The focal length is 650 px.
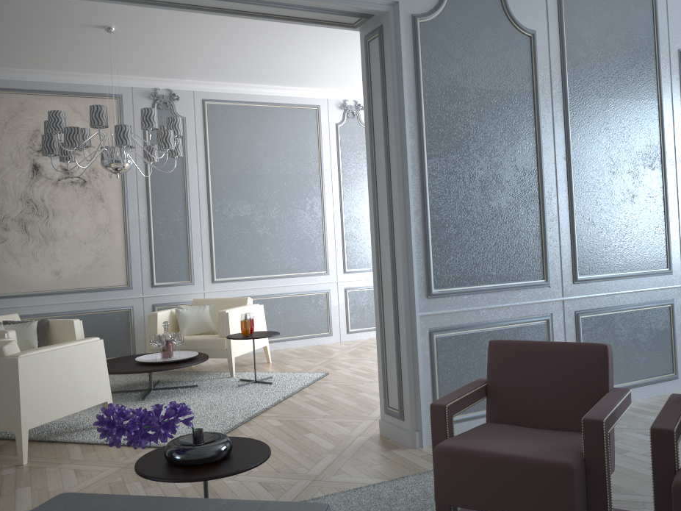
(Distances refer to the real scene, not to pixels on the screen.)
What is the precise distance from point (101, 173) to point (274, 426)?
133 inches

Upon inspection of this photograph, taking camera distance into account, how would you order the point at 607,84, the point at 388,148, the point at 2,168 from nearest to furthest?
1. the point at 388,148
2. the point at 607,84
3. the point at 2,168

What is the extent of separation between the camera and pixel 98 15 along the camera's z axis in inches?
180

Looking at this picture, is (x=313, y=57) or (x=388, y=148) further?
(x=313, y=57)

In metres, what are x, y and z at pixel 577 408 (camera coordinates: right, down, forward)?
(0.84, 0.54, 2.31)

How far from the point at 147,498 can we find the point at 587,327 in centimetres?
282

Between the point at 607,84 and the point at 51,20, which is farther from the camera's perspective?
the point at 51,20

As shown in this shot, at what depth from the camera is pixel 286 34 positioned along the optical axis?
517 cm

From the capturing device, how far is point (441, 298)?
334cm

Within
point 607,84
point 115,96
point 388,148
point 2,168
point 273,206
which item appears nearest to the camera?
point 388,148

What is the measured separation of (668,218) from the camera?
409cm

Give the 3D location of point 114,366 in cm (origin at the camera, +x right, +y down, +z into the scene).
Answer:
(-166, 82, 482)

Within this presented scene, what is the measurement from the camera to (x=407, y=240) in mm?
3271

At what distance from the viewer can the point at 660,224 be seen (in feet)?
13.4

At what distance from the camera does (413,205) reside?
10.7 feet

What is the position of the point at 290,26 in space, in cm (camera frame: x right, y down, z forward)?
(-38, -176, 498)

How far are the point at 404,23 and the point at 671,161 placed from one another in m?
2.06

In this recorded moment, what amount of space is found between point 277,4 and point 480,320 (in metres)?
1.89

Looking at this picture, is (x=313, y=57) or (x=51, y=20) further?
(x=313, y=57)

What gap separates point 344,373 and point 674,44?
3.34m

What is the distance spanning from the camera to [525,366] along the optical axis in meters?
2.44

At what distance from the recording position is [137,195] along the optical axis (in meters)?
6.21

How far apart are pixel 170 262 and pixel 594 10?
14.1ft
